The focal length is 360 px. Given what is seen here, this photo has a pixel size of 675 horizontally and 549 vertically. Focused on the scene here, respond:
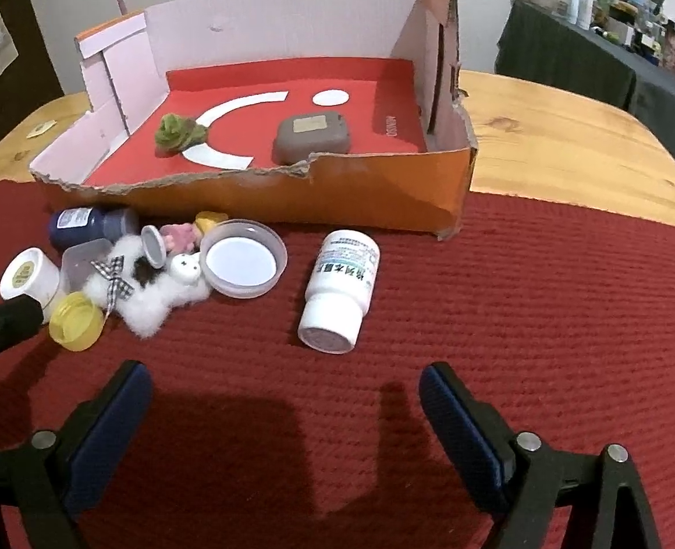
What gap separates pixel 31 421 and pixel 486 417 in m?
0.19

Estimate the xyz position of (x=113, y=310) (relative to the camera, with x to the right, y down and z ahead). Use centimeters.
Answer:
(-10.3, 1.7, 14.2)

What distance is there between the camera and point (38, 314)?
112 millimetres

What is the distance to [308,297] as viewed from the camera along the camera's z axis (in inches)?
5.62

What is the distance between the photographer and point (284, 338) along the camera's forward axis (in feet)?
0.49

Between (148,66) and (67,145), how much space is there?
144 mm

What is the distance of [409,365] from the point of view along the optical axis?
5.61 inches

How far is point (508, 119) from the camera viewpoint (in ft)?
0.96

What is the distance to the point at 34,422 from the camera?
0.12 metres

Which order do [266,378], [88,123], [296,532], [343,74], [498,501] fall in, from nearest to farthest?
1. [498,501]
2. [296,532]
3. [266,378]
4. [88,123]
5. [343,74]

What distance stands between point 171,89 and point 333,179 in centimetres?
29.1

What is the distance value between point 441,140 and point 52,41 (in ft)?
5.56

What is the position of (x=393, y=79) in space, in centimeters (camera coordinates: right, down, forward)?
(5.8, -18.2, 30.2)

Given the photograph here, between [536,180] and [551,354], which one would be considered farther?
[536,180]

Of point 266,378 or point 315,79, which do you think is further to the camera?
point 315,79

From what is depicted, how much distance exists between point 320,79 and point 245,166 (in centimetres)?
15.2

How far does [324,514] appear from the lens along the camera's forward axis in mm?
106

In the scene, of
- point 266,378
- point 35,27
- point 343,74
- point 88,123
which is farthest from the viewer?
point 35,27

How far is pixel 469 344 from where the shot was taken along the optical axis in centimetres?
14.8

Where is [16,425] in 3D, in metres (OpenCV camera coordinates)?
(-0.155, 0.078, 0.112)

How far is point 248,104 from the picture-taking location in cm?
29.5

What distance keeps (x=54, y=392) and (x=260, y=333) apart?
109 mm

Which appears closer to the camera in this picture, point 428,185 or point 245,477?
point 245,477
